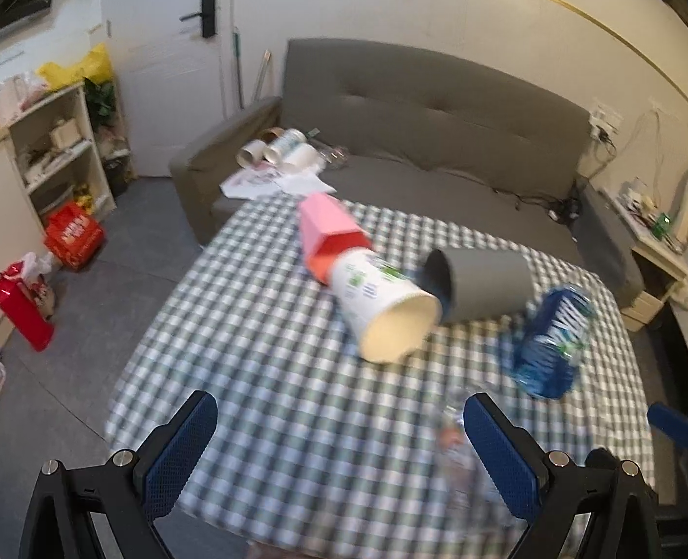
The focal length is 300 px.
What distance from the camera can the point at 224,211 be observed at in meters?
0.793

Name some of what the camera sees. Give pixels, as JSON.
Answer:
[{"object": "clear cup", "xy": [453, 439]}]

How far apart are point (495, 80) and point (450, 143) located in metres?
0.311

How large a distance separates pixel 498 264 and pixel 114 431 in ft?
1.207

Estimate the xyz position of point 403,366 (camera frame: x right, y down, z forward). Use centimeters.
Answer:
(5.1, 7.3, 24.5)

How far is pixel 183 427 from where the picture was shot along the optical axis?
7.4 centimetres

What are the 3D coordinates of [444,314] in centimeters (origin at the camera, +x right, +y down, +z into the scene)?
(9.3, 3.2, 26.6)

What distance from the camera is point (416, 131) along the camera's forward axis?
3.156 feet

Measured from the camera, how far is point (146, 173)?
1.552 metres

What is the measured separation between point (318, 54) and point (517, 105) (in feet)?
2.384

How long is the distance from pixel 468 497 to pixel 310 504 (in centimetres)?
11.7

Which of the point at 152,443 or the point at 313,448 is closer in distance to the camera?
the point at 152,443

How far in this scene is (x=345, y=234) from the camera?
271mm

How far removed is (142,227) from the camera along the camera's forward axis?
1202 mm

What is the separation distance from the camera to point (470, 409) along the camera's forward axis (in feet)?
0.318

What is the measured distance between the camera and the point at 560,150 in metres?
0.824

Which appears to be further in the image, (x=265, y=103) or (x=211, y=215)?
(x=265, y=103)

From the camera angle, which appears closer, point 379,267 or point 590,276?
point 379,267
